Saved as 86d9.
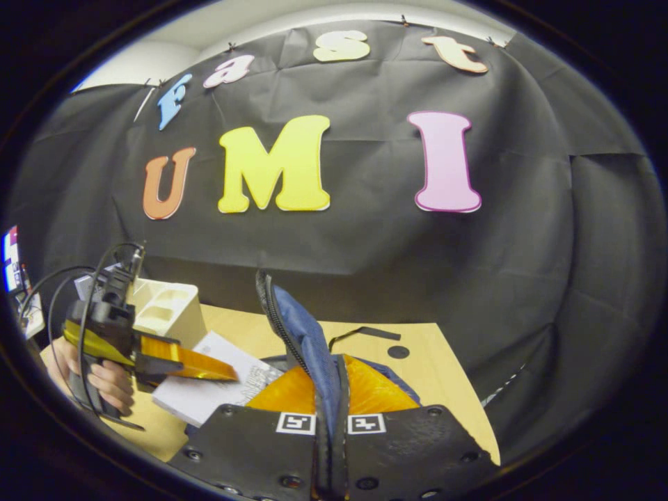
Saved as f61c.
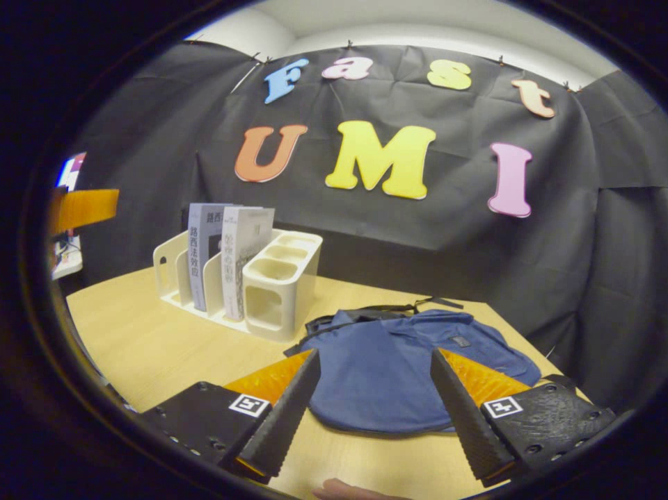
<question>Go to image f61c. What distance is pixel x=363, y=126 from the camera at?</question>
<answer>29.6 inches</answer>
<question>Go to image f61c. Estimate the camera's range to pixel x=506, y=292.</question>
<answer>25.0 inches</answer>
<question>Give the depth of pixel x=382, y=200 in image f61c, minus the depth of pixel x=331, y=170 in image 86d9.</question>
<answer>7.3 inches</answer>
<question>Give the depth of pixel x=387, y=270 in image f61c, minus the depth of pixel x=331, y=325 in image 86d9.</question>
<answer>4.8 inches</answer>
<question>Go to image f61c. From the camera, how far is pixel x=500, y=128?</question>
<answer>22.9 inches</answer>
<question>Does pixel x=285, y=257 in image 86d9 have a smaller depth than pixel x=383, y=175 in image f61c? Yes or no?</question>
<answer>yes</answer>
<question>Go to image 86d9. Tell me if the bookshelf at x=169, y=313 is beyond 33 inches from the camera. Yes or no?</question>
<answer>no</answer>
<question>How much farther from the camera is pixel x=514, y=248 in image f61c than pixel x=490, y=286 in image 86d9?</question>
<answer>3.7 inches</answer>
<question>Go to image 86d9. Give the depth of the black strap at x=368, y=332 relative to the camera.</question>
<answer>23.1 inches</answer>
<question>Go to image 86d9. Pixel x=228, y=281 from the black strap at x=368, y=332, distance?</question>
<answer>17.9 inches</answer>
